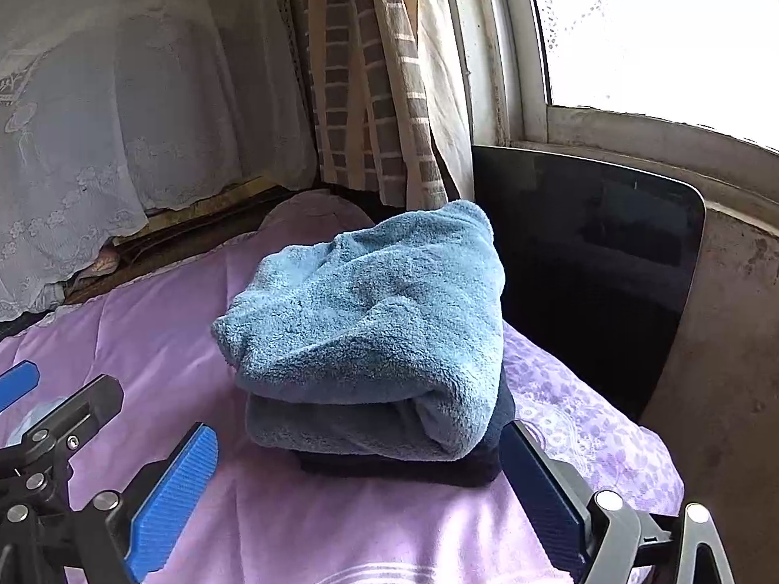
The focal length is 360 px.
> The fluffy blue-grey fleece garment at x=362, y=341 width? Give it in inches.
about 6.8 in
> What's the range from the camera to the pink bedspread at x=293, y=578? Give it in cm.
about 19.5 cm
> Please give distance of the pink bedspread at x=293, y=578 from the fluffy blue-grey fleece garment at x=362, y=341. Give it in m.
about 0.168 m
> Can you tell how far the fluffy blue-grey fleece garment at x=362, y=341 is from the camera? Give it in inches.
about 7.7 in
